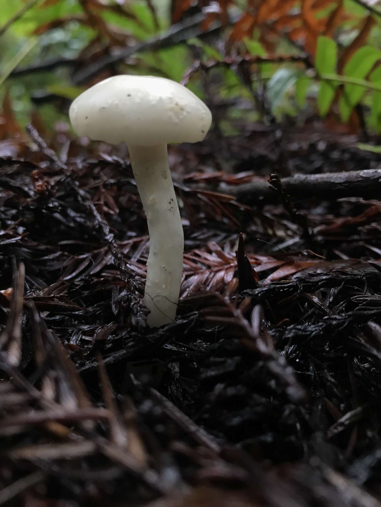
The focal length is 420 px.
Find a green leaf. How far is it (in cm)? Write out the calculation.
Position in the image: (326, 68)
Endpoints: (324, 115), (326, 37)
Size in the image = √((326 - 324)² + (115 - 37)²) = 78 px
Physical size ≈ 3.8 cm
Distance from the camera = focal length · physical size / size in the image = 420 · 3.8 / 78 = 20.5 cm
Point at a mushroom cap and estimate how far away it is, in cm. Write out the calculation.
Position in the image: (140, 111)
Endpoints: (70, 108), (211, 115)
Size in the image = √((211 - 70)² + (115 - 108)²) = 141 px
Physical size ≈ 3.6 cm
Distance from the camera = focal length · physical size / size in the image = 420 · 3.6 / 141 = 10.7 cm
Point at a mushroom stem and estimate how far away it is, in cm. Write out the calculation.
Position in the image: (159, 231)
Endpoints: (151, 146), (168, 322)
Size in the image = √((168 - 151)² + (322 - 146)²) = 177 px
Physical size ≈ 5.3 cm
Distance from the camera = focal length · physical size / size in the image = 420 · 5.3 / 177 = 12.6 cm
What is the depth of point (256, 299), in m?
0.118
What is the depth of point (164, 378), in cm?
11.1
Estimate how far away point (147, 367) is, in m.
0.109
